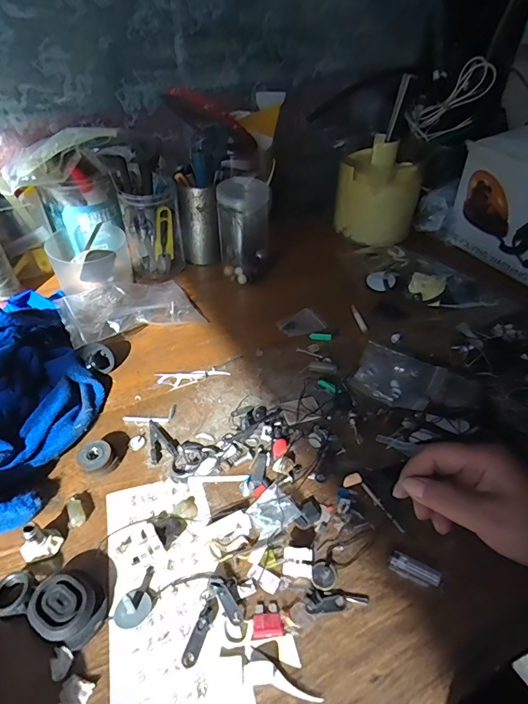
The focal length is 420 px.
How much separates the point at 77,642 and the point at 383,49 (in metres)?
0.91

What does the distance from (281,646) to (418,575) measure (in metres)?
0.10

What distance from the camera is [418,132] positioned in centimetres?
62.4

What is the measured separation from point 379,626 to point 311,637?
1.76 inches

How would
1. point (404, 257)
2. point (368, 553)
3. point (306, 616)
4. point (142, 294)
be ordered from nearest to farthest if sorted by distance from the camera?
1. point (306, 616)
2. point (368, 553)
3. point (142, 294)
4. point (404, 257)

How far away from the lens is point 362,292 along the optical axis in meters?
0.54

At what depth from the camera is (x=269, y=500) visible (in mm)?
331

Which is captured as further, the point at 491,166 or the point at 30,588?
the point at 491,166

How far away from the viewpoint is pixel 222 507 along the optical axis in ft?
1.11

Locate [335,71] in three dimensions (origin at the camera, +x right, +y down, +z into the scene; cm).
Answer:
(12.1, -47.5, 70.8)

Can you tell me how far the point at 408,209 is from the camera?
61.5 centimetres

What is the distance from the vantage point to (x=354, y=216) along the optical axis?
62.3cm

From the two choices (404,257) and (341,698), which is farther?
(404,257)

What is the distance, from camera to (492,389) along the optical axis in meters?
0.42

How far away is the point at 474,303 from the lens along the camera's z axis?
52.1cm

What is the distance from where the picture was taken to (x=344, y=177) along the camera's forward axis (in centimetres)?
60.4

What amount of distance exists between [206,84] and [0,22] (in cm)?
26.8

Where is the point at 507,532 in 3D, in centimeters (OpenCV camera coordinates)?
(15.1, 11.2, 25.9)

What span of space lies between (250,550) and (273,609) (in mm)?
40

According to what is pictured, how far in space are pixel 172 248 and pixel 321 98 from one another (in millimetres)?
404

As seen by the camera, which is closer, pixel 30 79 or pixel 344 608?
pixel 344 608

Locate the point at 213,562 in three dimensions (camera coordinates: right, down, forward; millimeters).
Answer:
(-37, 154, 305)

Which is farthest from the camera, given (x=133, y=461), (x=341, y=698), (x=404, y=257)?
(x=404, y=257)
